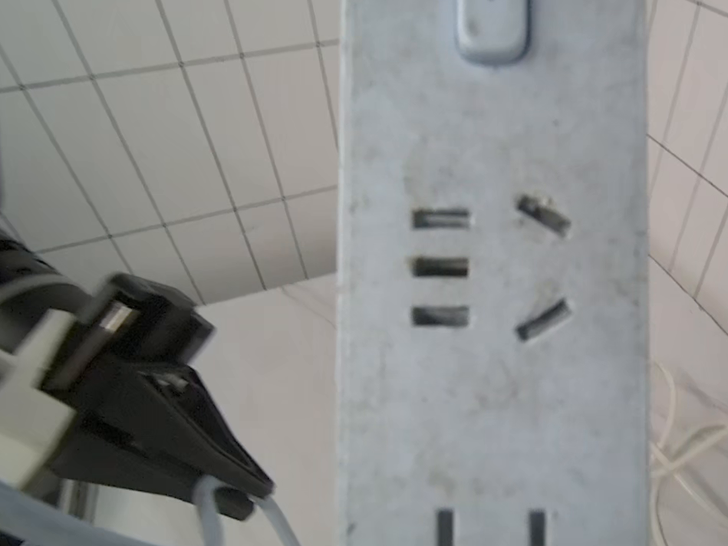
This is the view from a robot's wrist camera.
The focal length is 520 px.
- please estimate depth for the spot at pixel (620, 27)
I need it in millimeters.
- 70 millimeters
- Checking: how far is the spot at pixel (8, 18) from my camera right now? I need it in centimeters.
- 57.2 centimeters
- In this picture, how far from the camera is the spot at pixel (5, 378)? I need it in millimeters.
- 179 millimeters
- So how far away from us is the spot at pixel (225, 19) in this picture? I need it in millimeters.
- 600 millimeters
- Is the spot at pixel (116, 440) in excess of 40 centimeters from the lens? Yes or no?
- no
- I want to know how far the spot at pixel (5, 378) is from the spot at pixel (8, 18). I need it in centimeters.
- 50.2 centimeters
